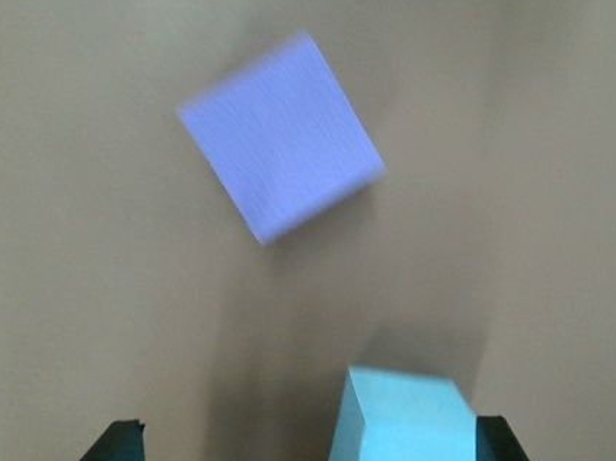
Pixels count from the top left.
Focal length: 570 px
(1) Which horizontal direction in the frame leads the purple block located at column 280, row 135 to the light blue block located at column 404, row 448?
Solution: Right
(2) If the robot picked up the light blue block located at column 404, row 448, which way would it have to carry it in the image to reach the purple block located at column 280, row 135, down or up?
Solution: Up
